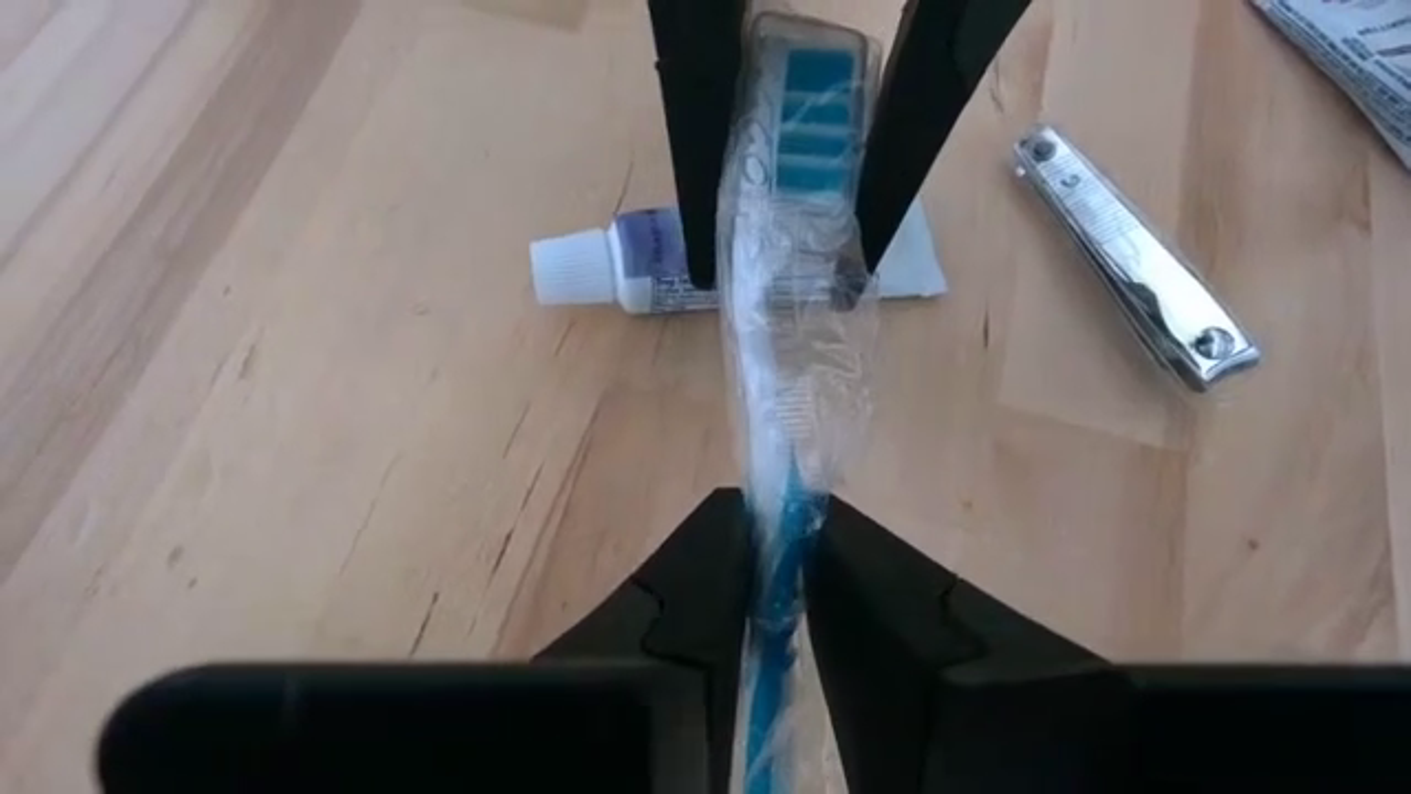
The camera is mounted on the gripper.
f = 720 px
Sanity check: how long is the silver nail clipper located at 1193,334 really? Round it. 8 centimetres.
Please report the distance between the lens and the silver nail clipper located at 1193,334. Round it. 16 centimetres.
